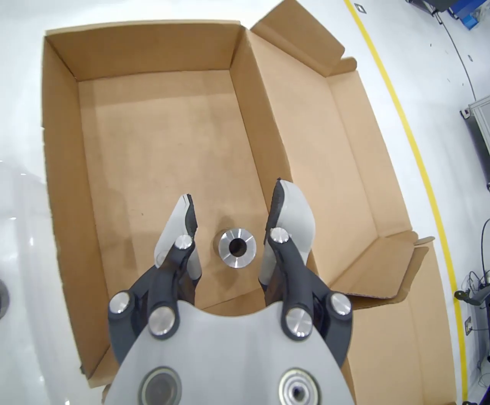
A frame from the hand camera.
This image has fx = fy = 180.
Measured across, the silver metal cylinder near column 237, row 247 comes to thirty-eight millimetres.
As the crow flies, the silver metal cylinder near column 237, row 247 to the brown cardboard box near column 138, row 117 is two hundred millimetres.
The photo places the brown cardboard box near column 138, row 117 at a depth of two hundred twenty-six millimetres.
